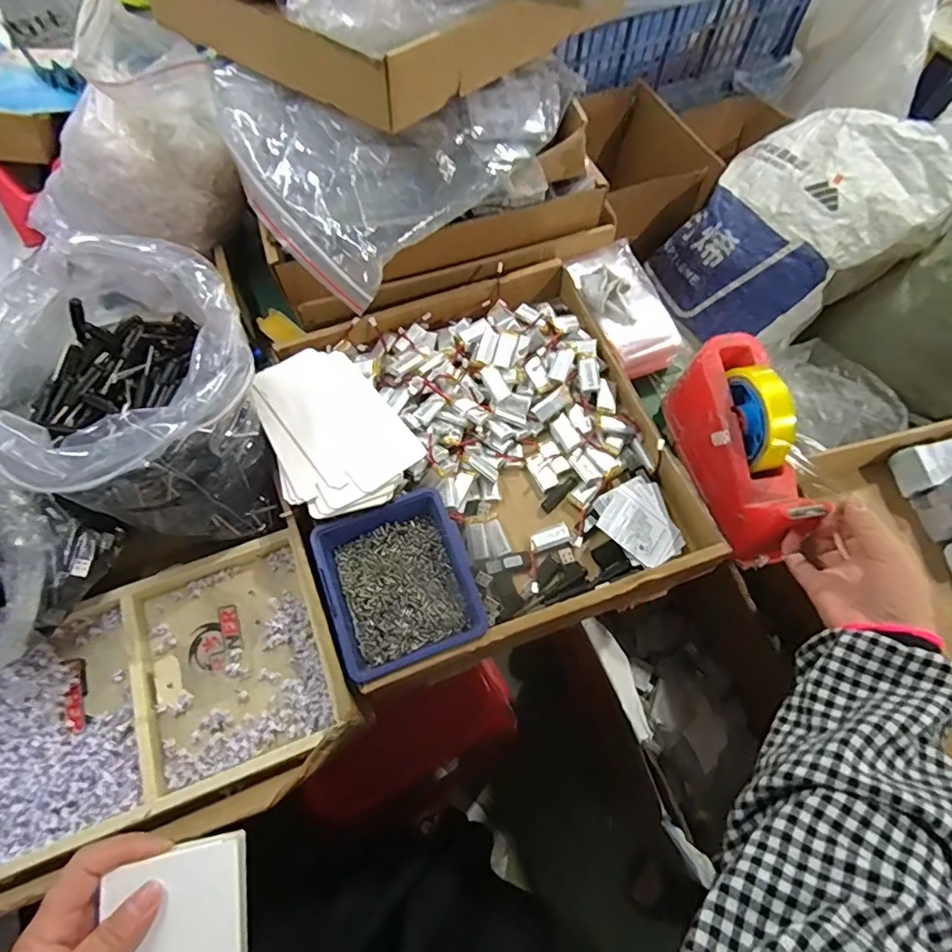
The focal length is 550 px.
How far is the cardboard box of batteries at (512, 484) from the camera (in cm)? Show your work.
Edges: (359, 688), (693, 579)
Real size ≈ 34.7 cm
Size in pixels = √((693 − 359)² + (688 − 579)²) = 351 px
Distance = focal length × real size / size in pixels = 550 × 34.7 / 351 = 54.4 cm
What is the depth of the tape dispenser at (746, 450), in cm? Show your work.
Edges: (703, 344), (806, 535)
Real size ≈ 20.3 cm
Size in pixels = √((806 − 703)² + (535 − 344)²) = 217 px
Distance = focal length × real size / size in pixels = 550 × 20.3 / 217 = 51.5 cm
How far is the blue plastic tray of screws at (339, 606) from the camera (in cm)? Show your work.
Edges: (370, 509), (423, 661)
Real size ≈ 14.5 cm
Size in pixels = √((423 − 370)² + (661 − 509)²) = 161 px
Distance = focal length × real size / size in pixels = 550 × 14.5 / 161 = 49.5 cm
